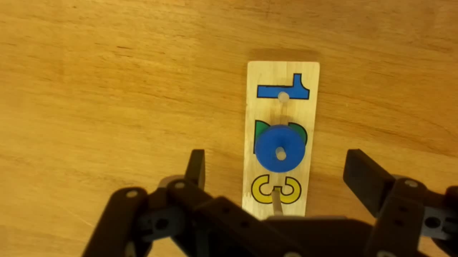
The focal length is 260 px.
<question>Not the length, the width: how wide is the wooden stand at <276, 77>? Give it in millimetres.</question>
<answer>about 54 millimetres</answer>
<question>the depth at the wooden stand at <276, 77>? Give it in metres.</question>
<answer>about 0.199 metres</answer>
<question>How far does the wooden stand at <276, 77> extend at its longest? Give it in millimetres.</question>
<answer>about 103 millimetres</answer>
